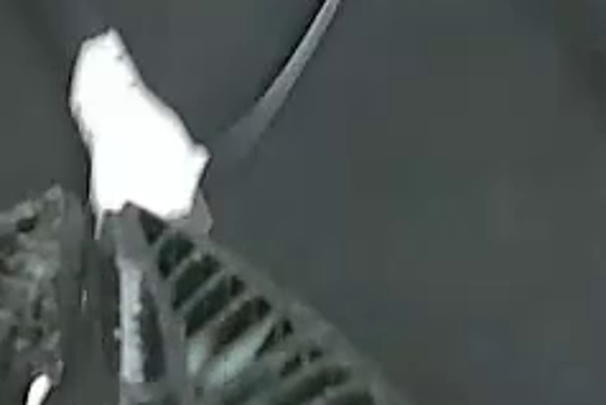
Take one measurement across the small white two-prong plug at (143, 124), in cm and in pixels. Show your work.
Physical size ≈ 2.6 cm
Edges: (82, 139), (179, 117)
Size in pixels = √((179 − 82)² + (139 − 117)²) = 99 px
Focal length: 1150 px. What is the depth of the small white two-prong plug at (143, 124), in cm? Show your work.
Depth = focal length × physical size / size in pixels = 1150 × 2.6 / 99 = 30.2 cm
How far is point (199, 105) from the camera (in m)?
0.300
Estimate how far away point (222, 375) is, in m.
0.101
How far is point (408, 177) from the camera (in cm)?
31.7
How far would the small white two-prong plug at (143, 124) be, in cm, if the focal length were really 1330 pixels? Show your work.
Depth = focal length × physical size / size in pixels = 1330 × 2.6 / 99 = 34.9 cm
